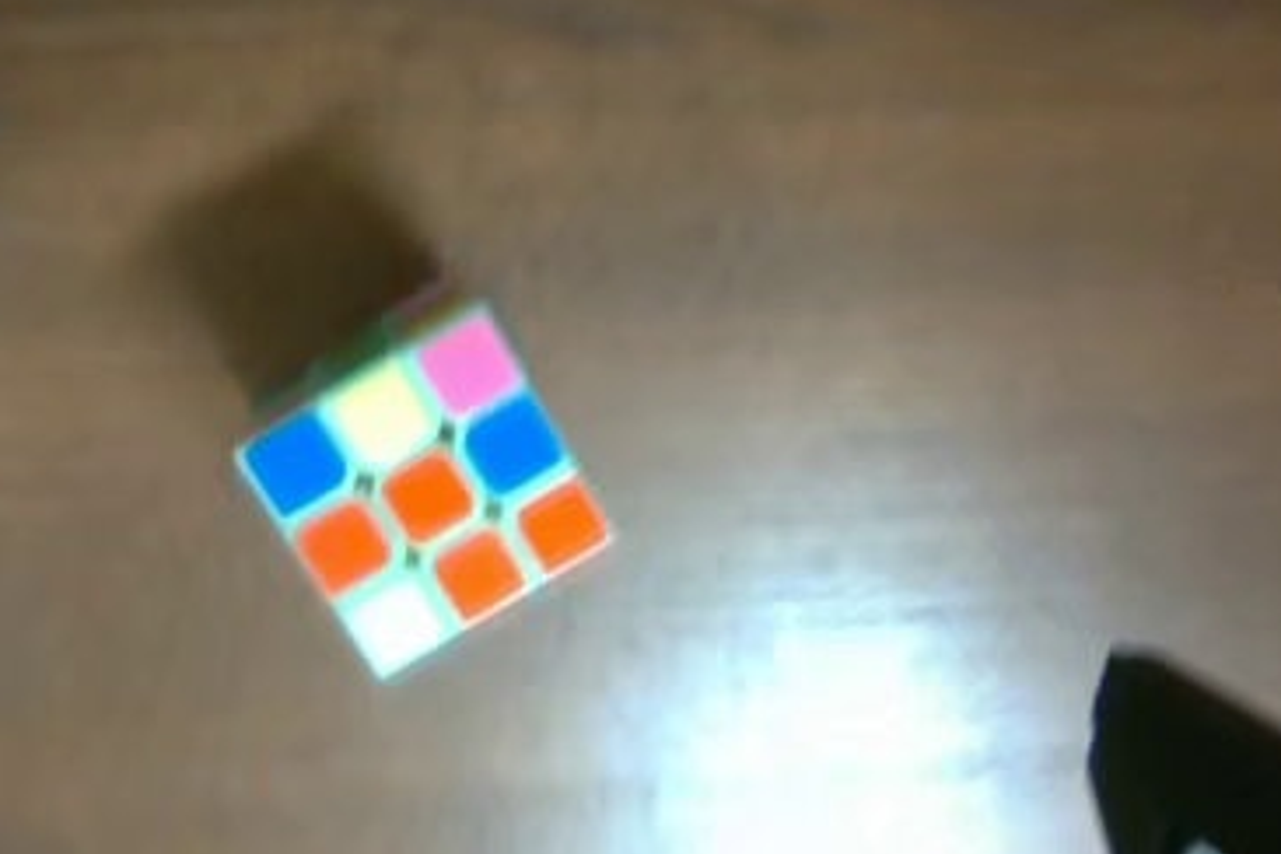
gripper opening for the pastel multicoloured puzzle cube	54 mm
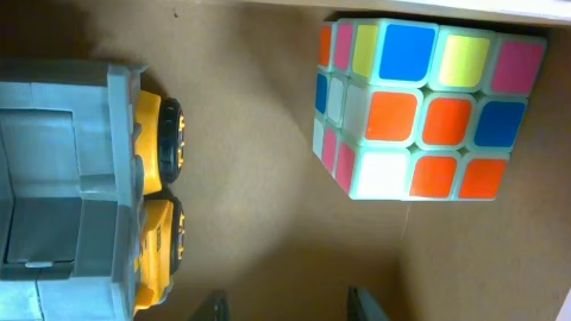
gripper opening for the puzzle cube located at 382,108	23 mm
